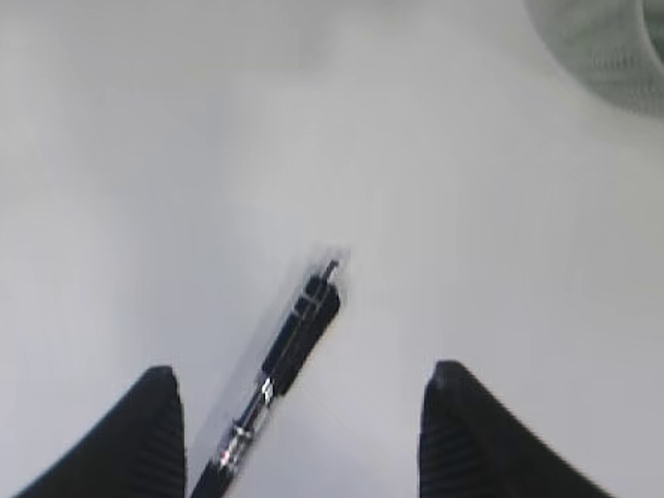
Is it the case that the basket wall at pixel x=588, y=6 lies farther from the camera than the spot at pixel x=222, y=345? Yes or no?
No
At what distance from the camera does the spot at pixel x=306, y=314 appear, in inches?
11.1 inches or so.
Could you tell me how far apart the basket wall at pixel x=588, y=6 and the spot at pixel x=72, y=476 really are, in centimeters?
Around 20.4 centimeters, point to point.
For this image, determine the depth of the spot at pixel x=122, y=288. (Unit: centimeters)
Close to 28.3 centimeters.
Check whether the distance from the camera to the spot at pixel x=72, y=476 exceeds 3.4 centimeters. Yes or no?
Yes
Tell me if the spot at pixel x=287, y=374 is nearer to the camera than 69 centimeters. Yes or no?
Yes
